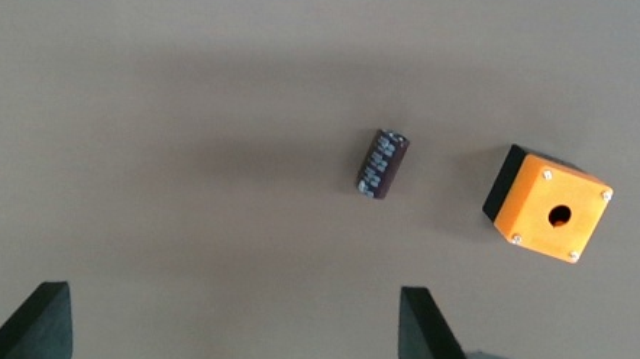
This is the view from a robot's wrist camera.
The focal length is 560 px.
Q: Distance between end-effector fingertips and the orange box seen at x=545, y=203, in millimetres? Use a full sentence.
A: From the end effector fingertips to the orange box seen at x=545, y=203 it is 417 millimetres.
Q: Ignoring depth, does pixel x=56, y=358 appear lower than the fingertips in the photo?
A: Yes.
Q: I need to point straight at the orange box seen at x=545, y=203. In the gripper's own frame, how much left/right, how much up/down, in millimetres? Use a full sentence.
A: In the gripper's own frame, pointing the fingers straight at the orange box seen at x=545, y=203 calls for a shift of 253 millimetres to the right and 74 millimetres down.
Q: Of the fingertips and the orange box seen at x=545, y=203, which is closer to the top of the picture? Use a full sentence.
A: The orange box seen at x=545, y=203 is closer to the top edge than the fingertips.
